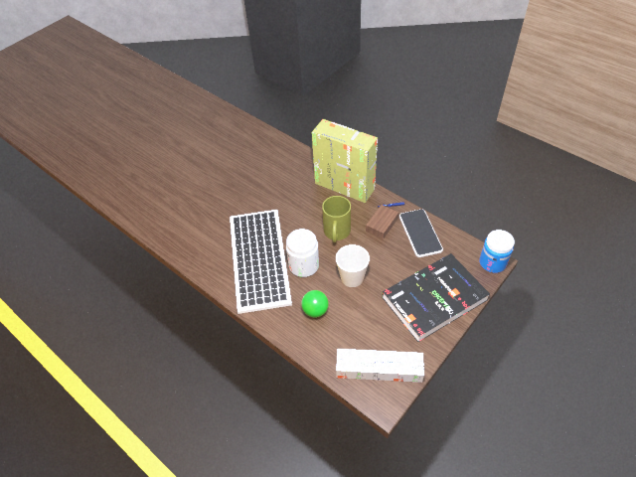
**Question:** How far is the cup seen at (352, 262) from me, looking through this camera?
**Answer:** 137 cm

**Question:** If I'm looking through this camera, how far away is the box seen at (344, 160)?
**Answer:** 144 cm

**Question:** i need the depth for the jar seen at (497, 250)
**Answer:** 130 cm

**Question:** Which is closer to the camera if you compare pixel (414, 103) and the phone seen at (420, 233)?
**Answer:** The phone seen at (420, 233)

